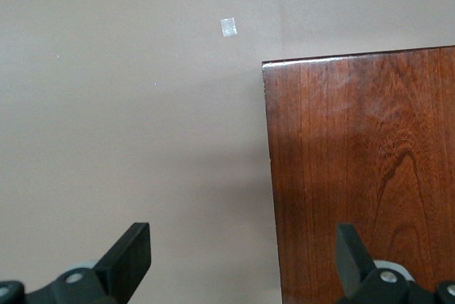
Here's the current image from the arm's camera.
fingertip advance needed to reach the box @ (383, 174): 7.8 inches
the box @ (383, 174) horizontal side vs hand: right
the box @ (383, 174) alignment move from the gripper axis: right: 5.8 inches, down: 1.1 inches
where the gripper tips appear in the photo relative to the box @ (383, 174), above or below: below
